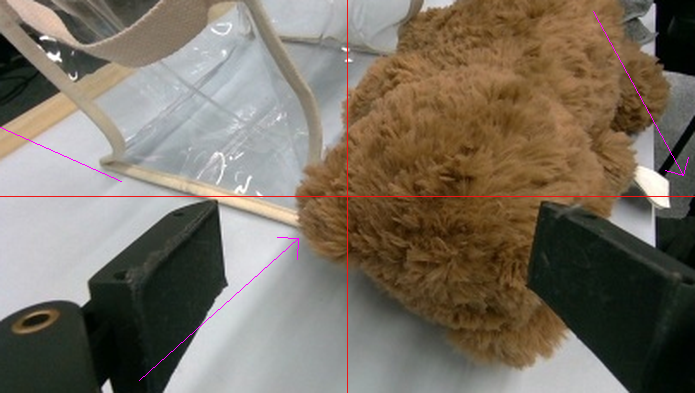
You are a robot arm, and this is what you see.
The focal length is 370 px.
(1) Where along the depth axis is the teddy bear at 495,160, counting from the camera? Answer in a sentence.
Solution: The camera sees the teddy bear at 495,160 at a depth of 14.2cm.
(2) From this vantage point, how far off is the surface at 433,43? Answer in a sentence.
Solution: Measured from the camera, the surface at 433,43 is 23.4cm away.
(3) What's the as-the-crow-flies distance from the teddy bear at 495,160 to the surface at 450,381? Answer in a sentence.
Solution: The teddy bear at 495,160 and the surface at 450,381 sit about 12.7cm from each other.
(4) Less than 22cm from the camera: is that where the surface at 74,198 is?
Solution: no
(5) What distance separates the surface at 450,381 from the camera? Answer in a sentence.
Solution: Measured from the camera, the surface at 450,381 is 20.0cm away.
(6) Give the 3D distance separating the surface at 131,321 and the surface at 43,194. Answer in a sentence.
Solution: Measured in 3D, the distance from the surface at 131,321 to the surface at 43,194 is 31.7cm.
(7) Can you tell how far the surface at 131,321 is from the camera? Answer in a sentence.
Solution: From the lens, the surface at 131,321 is about 6.3cm away.
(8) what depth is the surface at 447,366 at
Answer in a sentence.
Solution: The surface at 447,366 is at a depth of 20.4cm.
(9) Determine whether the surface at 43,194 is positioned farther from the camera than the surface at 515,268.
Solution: yes
